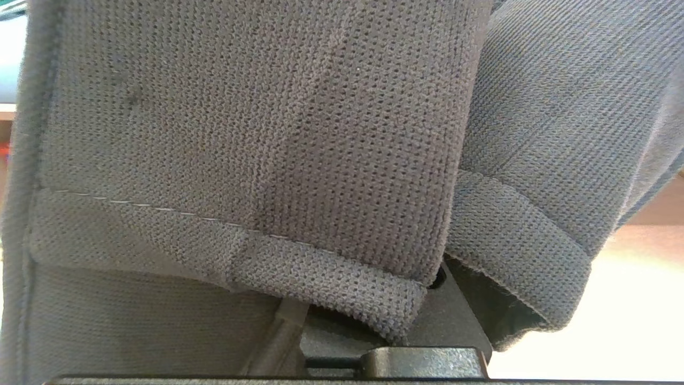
Please tell me the depth of the spot at (658, 225) as seen from the camera.
(a) 215 centimeters
(b) 101 centimeters
(c) 458 centimeters
(d) 47 centimeters
b
Range to the spot at (608, 314)?
(a) 46 centimeters
(b) 26 centimeters
(c) 80 centimeters
c
The spot at (620, 304) and the spot at (626, 246): which of them is farther from the lens?
(a) the spot at (620, 304)
(b) the spot at (626, 246)
b
Which is the more distant of the spot at (634, 269) and the spot at (582, 350)?
(a) the spot at (582, 350)
(b) the spot at (634, 269)
b
Depth reading at the spot at (633, 333)?
(a) 158 centimeters
(b) 18 centimeters
(c) 38 centimeters
(d) 77 centimeters
d
